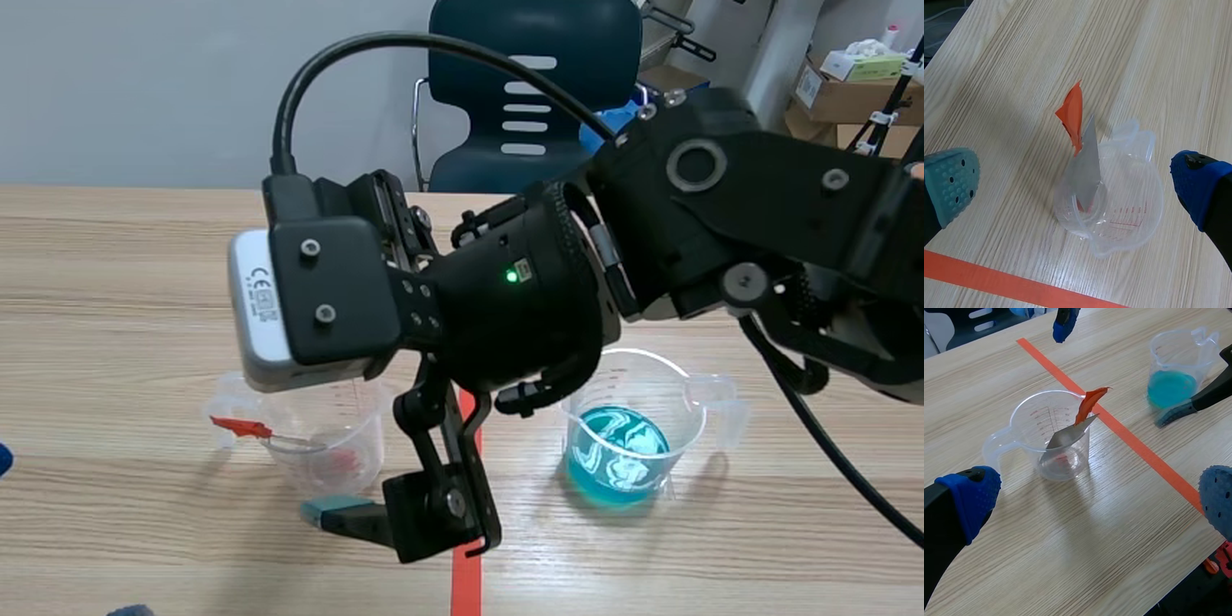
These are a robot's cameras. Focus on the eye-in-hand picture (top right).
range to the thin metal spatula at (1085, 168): 9 in
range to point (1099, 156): 12 in
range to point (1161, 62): 15 in
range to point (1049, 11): 13 in
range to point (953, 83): 11 in
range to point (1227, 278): 14 in
